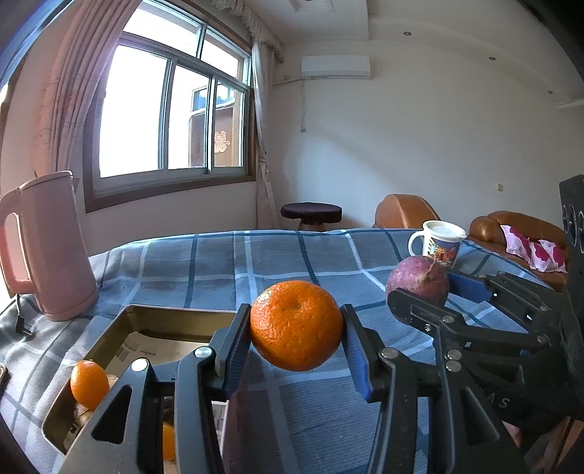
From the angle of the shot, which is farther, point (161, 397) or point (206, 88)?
point (206, 88)

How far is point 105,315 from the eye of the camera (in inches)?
9.20

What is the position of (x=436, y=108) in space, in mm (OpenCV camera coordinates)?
(1624, -1624, 1779)

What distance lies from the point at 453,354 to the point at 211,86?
215.4 centimetres

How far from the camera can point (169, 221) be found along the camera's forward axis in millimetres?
1305

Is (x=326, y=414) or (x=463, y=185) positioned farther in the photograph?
(x=463, y=185)

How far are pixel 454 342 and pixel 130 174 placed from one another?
1445 mm

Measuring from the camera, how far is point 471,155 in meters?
1.817

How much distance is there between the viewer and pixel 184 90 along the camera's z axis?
48.52 inches

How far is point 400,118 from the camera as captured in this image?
6.488ft

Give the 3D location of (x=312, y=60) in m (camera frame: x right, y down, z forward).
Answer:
(0.208, -2.181, 1.868)

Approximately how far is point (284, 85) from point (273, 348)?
2.956 m

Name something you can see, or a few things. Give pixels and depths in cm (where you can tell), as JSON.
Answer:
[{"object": "smaller orange", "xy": [88, 383]}, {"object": "open metal tin", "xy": [120, 321], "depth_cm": 18.5}, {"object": "round stool", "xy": [311, 215], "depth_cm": 211.4}, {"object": "pink kettle", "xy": [44, 244]}]

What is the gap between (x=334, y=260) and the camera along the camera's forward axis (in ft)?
1.381

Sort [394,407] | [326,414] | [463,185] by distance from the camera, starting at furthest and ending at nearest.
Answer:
[463,185], [326,414], [394,407]

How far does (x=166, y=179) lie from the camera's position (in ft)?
4.202

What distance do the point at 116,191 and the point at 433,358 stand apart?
1365 mm

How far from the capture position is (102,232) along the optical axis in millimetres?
815
